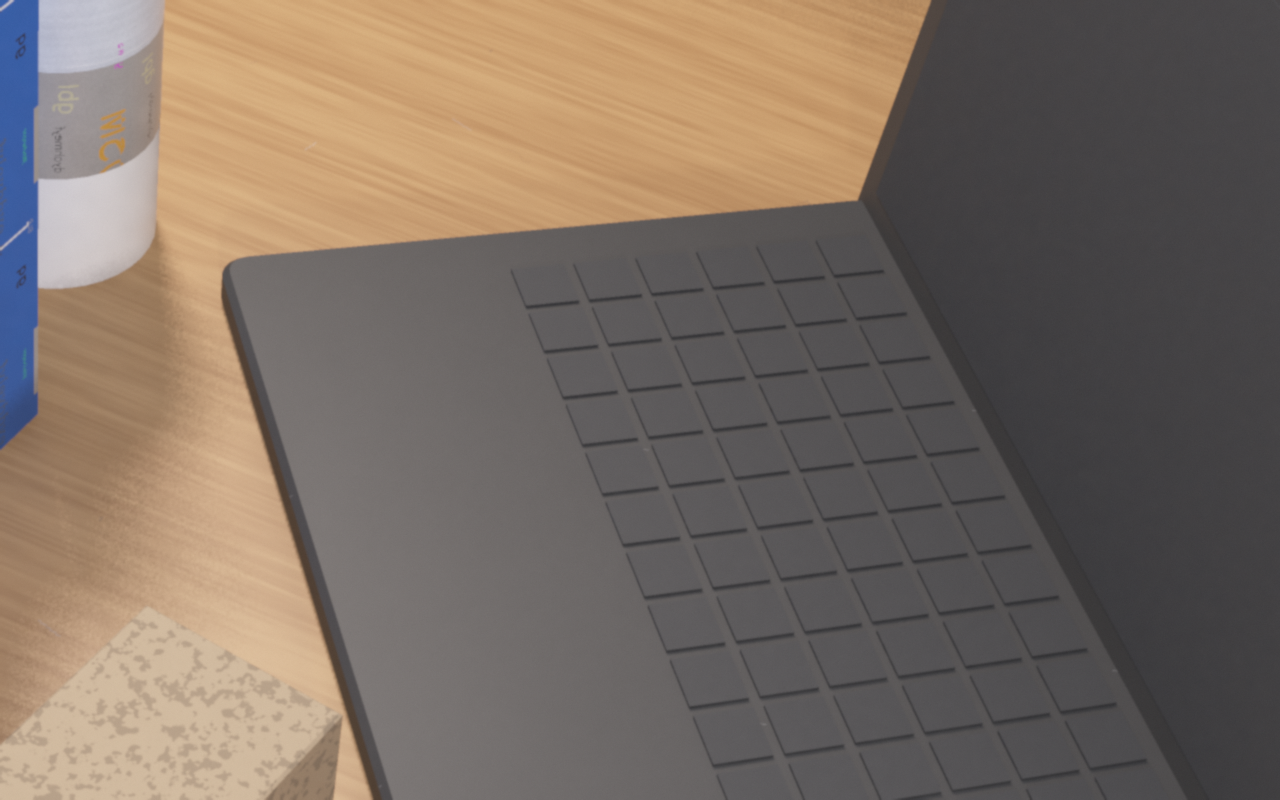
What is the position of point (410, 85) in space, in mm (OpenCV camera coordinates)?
(-72, -99, 928)

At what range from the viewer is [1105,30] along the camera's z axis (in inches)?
30.07

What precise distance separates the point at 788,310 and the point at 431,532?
142 mm

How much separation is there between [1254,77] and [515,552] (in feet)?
0.73

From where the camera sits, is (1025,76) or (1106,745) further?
(1025,76)

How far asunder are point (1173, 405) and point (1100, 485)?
4.2 centimetres

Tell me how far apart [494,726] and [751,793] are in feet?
0.21

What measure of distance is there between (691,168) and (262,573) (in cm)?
22.2

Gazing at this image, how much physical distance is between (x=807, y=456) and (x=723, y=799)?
0.412ft

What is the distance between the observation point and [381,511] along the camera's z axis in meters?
0.77

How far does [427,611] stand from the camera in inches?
29.52

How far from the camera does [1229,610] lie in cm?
71.9

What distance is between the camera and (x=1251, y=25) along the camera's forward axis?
0.70 meters

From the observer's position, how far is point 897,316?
86.0 centimetres

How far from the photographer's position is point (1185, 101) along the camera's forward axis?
73.0 cm

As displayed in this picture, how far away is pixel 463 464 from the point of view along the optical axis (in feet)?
2.59

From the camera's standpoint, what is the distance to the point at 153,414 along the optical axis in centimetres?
80.5

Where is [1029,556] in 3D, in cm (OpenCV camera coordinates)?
(10.5, 4.2, 79.4)

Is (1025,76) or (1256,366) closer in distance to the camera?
(1256,366)

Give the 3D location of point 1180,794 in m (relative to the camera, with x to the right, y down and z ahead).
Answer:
(0.136, 0.099, 0.741)
